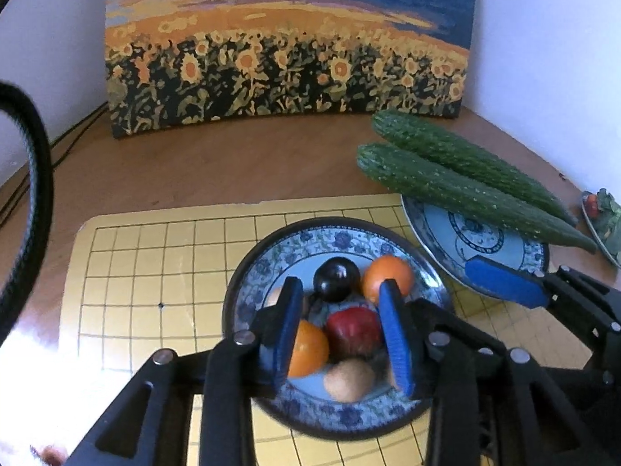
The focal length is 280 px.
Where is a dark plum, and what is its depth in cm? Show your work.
Position in the image: (335, 279)
Edge pixels: (319, 297), (353, 262)
Size in pixels = √((353 − 319)² + (297 − 262)²) = 49 px
True size ≈ 2.8 cm
Depth = focal length × true size ÷ size in pixels = 280 × 2.8 ÷ 49 = 16.0 cm
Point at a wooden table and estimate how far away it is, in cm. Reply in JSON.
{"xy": [237, 168], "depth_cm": 23.5}
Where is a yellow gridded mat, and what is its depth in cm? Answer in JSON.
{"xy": [139, 267], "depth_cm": 15.3}
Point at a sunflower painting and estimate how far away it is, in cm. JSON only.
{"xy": [286, 24], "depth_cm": 24.1}
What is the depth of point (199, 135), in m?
0.25
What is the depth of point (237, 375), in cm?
6.1
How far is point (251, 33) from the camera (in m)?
0.23
